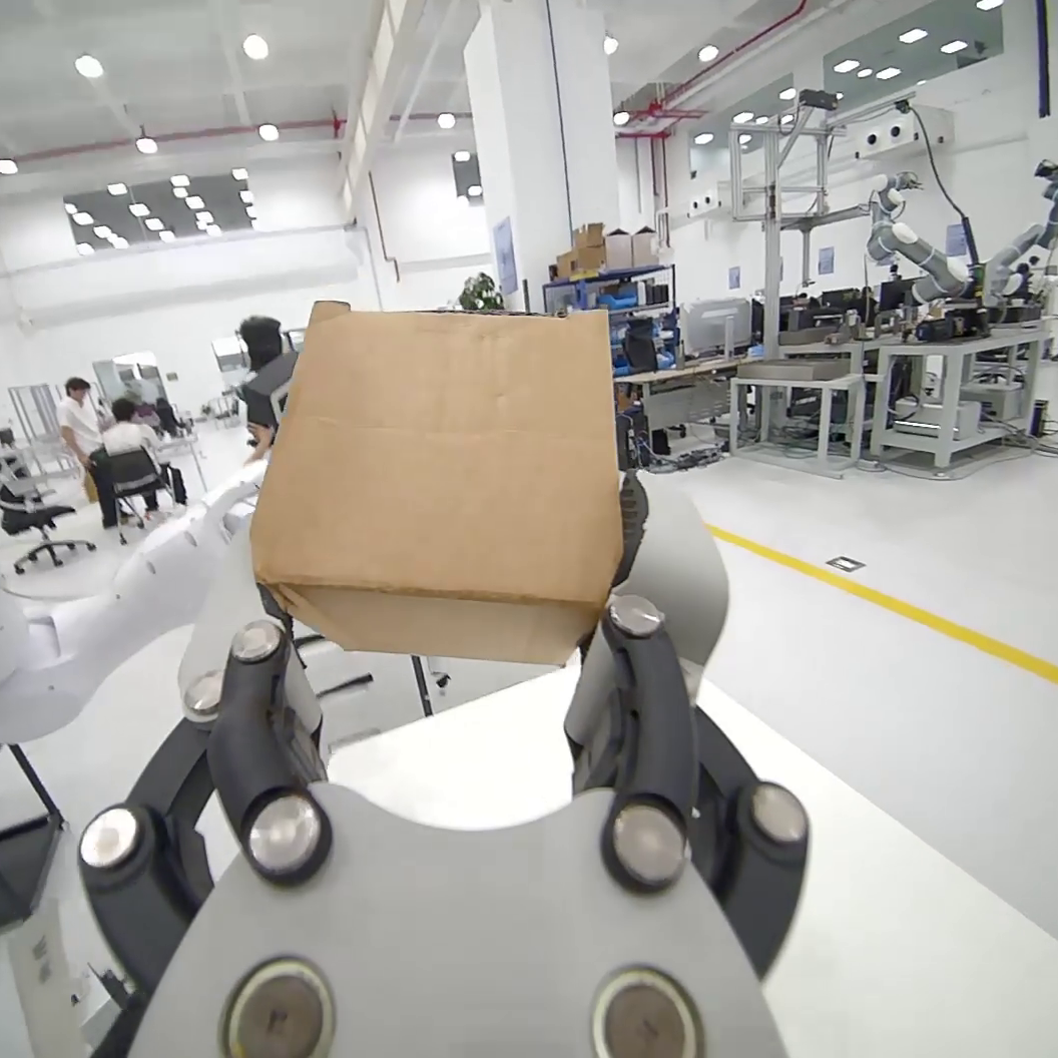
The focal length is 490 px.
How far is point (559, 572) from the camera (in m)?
0.10
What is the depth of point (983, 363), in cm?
284.0
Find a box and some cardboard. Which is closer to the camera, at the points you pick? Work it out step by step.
Box: at (644, 247), depth: about 488.3 cm
Cardboard: at (440, 505), depth: about 10.2 cm
Comparison: 10.2 < 488.3
Closer to the camera: cardboard
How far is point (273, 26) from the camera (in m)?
4.53
